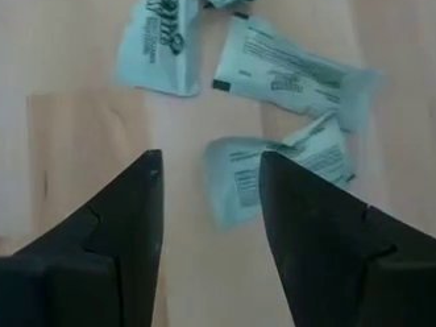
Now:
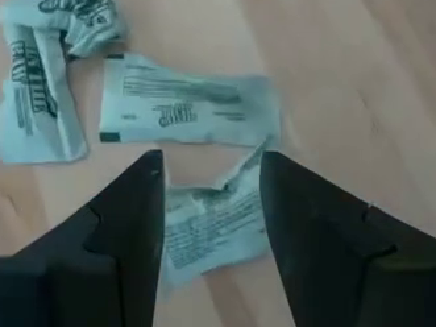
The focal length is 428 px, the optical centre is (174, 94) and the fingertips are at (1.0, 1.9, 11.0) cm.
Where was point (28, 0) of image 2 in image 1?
out of view
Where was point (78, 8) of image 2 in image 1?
out of view
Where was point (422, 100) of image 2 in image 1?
out of view
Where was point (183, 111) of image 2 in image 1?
[293, 81]
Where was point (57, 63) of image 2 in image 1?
[191, 6]
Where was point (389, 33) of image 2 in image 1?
out of view
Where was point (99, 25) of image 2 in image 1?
out of view
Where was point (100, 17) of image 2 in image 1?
out of view
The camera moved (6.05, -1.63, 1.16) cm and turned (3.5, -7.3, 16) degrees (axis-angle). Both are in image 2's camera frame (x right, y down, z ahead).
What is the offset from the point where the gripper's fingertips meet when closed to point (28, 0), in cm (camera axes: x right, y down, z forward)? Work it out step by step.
Match in image 1: out of view, so can't triangulate
Depth by eye ≈ 15.9 cm
Right of the camera = (x - centre x) · depth / focal length = (28 - 174) · 15.9 / 428 = -5.4 cm
Down from the camera = (y - centre y) · depth / focal length = (0 - 94) · 15.9 / 428 = -3.5 cm
From the fingertips = (right, down, depth) - fingertips = (-5.4, -3.5, 15.9) - (1.0, 1.9, 11.0) = (-6.4, -5.4, 4.9) cm
Between the fingers? no
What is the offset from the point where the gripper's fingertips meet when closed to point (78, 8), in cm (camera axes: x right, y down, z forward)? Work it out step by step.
Match in image 1: out of view, so can't triangulate
Depth by eye ≈ 15.3 cm
Right of the camera = (x - centre x) · depth / focal length = (78 - 174) · 15.3 / 428 = -3.4 cm
Down from the camera = (y - centre y) · depth / focal length = (8 - 94) · 15.3 / 428 = -3.1 cm
From the fingertips = (right, down, depth) - fingertips = (-3.4, -3.1, 15.3) - (1.0, 1.9, 11.0) = (-4.4, -5.0, 4.3) cm
Between the fingers? no
